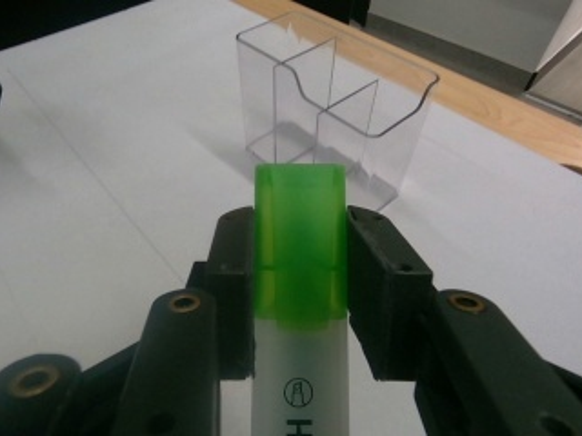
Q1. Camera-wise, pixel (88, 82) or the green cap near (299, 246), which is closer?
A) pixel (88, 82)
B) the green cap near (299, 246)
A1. B

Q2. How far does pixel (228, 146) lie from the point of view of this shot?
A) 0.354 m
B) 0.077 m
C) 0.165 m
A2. A

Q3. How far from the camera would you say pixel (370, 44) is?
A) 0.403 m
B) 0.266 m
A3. B

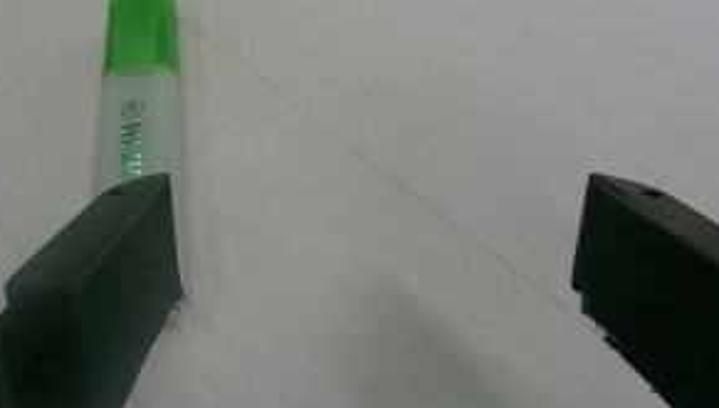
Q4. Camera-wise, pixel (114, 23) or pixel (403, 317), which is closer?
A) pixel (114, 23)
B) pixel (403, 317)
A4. B

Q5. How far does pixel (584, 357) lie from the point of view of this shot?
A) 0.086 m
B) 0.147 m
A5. B

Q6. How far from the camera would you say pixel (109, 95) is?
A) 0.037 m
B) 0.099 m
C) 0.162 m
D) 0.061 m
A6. C

